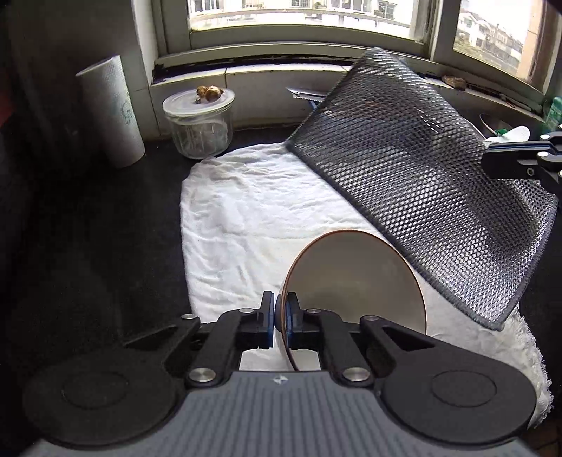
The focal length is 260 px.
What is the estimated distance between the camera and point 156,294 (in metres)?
0.227

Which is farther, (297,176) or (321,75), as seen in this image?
(321,75)

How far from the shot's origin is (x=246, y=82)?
0.371m

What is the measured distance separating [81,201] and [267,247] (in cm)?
30.3

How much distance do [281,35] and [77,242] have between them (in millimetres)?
480

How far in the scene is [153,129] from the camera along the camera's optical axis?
40.0cm

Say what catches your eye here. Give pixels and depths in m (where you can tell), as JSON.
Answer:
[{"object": "paper towel roll", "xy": [112, 111], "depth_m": 0.295}, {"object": "white bowl", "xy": [355, 281], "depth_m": 0.168}, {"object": "lidded glass jar", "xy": [198, 122]}, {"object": "white towel", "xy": [245, 217], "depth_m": 0.287}, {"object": "mesh cloth", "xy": [422, 183]}]

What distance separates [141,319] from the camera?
0.209 metres

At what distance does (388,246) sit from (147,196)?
299 millimetres

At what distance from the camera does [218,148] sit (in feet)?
1.187

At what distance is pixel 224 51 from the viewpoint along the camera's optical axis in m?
0.367

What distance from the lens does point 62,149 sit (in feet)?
1.064

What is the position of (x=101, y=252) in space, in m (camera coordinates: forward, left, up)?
(0.256, 0.210, -0.023)

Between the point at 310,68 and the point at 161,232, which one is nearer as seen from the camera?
the point at 161,232

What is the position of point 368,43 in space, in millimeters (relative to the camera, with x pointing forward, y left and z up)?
(400, -179, 380)

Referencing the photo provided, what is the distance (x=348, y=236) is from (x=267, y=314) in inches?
2.96

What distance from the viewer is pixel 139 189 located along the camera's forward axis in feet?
1.076
